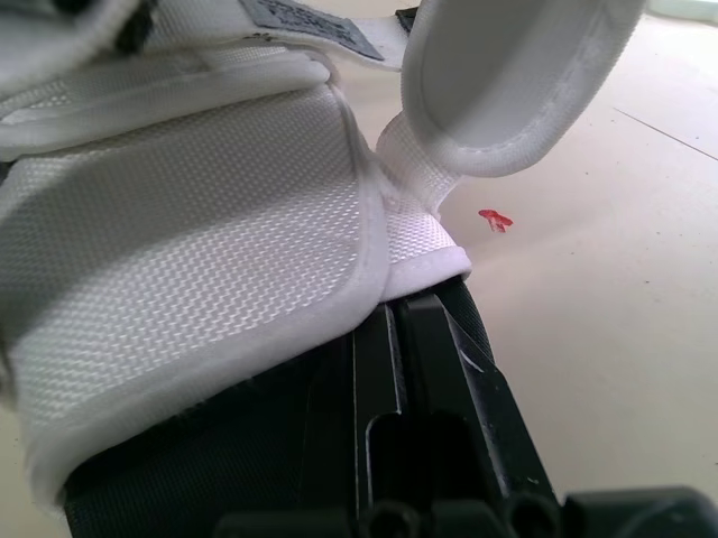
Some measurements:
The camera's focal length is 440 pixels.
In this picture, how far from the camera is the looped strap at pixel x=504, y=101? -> about 7.2 centimeters
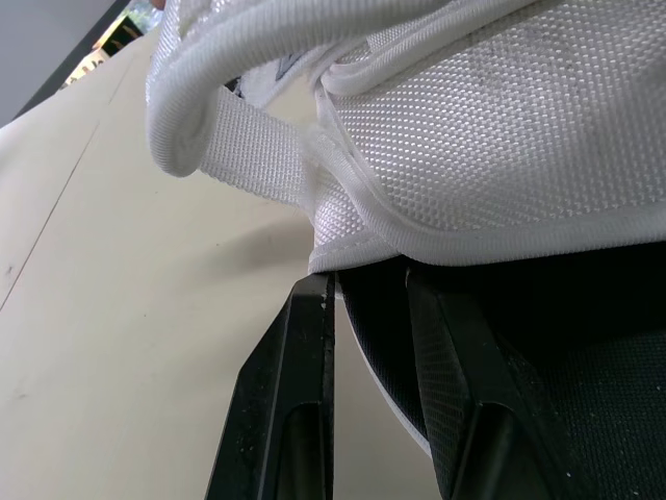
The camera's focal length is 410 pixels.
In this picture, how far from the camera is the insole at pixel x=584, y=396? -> about 8.8 centimeters
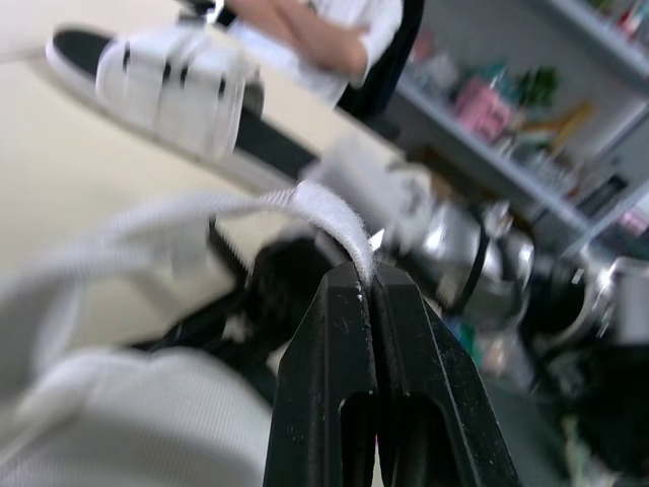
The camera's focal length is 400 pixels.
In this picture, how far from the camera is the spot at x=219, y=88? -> about 29.3 centimeters
